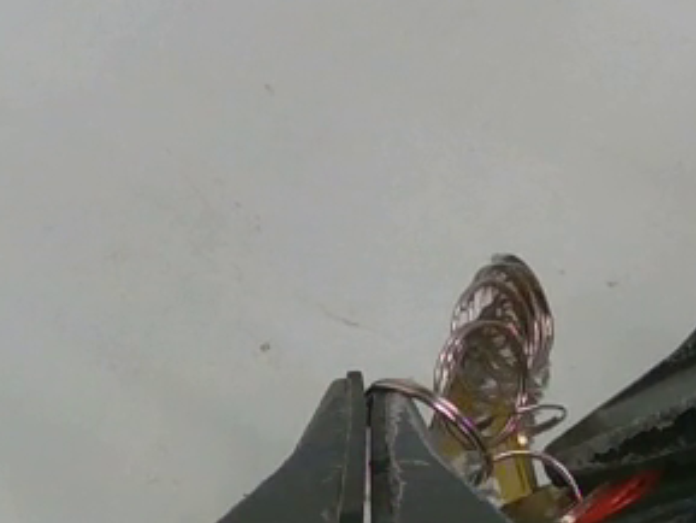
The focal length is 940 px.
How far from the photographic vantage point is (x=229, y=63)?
18.53 inches

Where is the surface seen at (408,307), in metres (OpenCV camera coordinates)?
(0.025, 0.019, 0.392)

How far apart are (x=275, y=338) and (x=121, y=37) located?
0.196 m

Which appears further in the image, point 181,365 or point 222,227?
point 222,227

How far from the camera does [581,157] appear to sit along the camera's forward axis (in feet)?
1.340

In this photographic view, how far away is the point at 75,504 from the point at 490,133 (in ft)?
0.778

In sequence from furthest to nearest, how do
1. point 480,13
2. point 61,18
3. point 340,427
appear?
point 61,18 > point 480,13 > point 340,427

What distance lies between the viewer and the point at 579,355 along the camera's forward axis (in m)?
0.368

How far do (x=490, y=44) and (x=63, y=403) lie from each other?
0.253 metres

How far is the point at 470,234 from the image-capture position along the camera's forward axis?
1.318 feet

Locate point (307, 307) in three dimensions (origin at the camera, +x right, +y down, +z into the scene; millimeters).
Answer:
(-17, 20, 401)

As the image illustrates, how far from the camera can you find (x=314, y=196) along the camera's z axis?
1.398 feet

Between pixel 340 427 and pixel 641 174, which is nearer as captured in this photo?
pixel 340 427

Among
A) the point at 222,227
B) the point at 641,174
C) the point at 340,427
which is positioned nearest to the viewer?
the point at 340,427

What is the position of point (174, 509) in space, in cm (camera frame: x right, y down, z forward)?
(-6.8, 9.8, 37.1)

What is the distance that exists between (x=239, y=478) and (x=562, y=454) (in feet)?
0.808

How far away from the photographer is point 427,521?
9.0 cm

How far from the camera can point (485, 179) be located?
41.3 centimetres

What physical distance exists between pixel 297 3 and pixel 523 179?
0.156m

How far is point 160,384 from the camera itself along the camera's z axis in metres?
0.398

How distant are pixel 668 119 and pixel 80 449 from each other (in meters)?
0.288

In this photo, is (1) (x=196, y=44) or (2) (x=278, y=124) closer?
(2) (x=278, y=124)

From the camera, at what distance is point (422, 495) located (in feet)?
0.318
